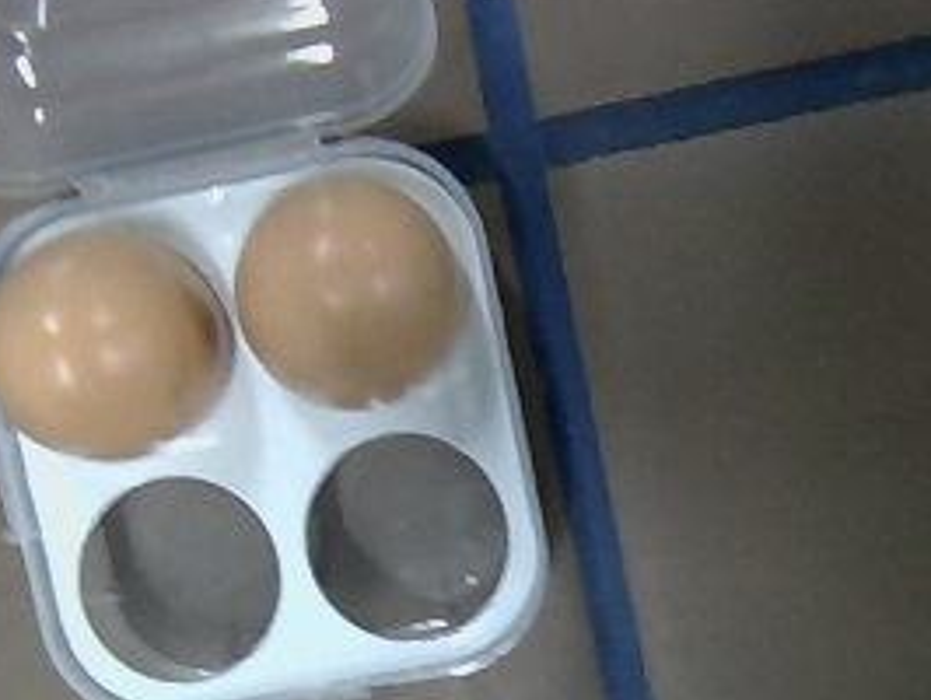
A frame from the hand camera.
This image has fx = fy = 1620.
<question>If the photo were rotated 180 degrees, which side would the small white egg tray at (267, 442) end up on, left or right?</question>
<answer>right</answer>
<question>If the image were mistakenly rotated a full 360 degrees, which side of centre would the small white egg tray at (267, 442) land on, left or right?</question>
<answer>left</answer>
